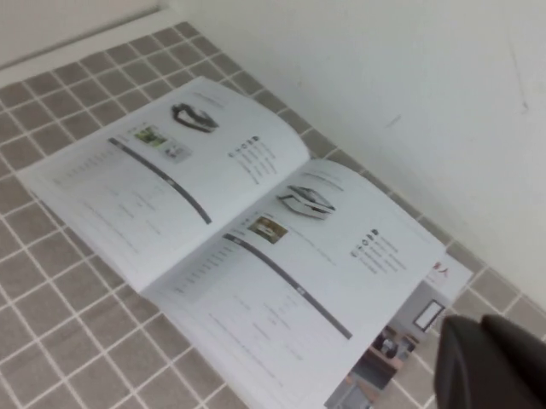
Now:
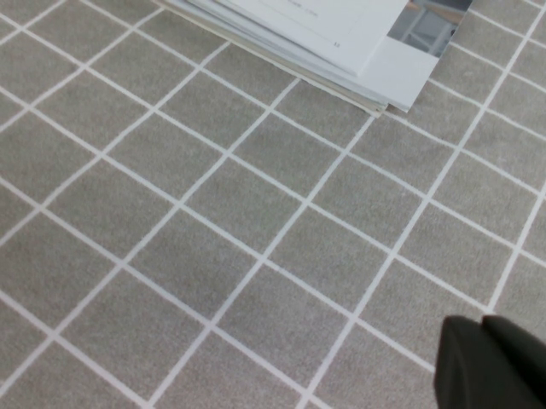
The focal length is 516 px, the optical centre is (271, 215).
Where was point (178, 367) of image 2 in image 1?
out of view
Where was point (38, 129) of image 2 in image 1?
out of view
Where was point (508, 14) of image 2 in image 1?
[417, 386]
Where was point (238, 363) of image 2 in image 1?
out of view
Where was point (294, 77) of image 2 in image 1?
out of view
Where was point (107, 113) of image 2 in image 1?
out of view
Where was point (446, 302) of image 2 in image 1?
out of view
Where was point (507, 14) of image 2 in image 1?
[416, 386]
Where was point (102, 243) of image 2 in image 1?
out of view
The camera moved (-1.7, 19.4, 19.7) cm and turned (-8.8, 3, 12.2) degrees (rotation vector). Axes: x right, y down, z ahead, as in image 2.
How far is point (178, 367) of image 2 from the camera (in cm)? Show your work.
In image 1: out of view, so can't triangulate
Depth ~ 21.1 cm
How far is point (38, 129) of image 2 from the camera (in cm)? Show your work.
In image 1: out of view, so can't triangulate
Depth ~ 26.3 cm
